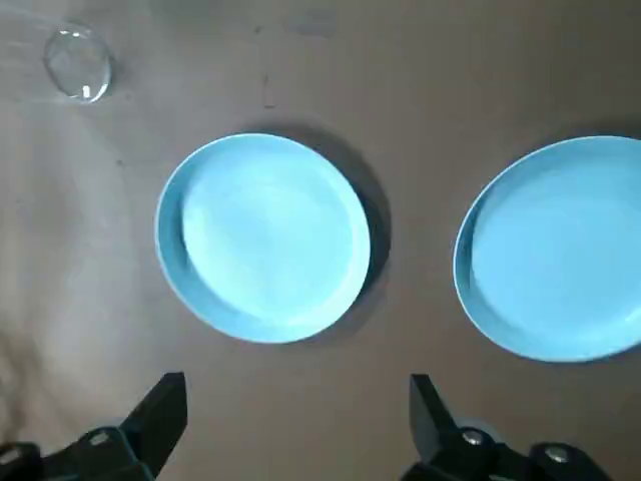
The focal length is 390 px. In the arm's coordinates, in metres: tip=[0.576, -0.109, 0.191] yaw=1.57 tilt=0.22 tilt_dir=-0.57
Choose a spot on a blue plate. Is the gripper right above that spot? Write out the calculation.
Blue plate: pixel (263, 232)
Going straight down, the gripper lands at: (338, 241)
Offset right in the picture ≈ -0.065 m
Offset up in the picture ≈ 0.005 m
Picture right, in the arm's axes = (cos(yaw), sin(yaw)) = (cos(1.57), sin(1.57)) = (0.001, 1.000)
Picture up, in the arm's axes = (-sin(yaw), cos(yaw)) = (-1.000, 0.001)
Move = offset right × picture right + offset up × picture up = -0.065 × (0.001, 1.000) + 0.005 × (-1.000, 0.001) = (-0.005, -0.065) m
Target = tip + move = (0.576, -0.109) + (-0.005, -0.065) = (0.571, -0.174) m
Length of the move = √((-0.005)² + (-0.065)²) = 0.065 m
Lined up (within 0.02 m)? 0.065 ≥ 0.02, so no
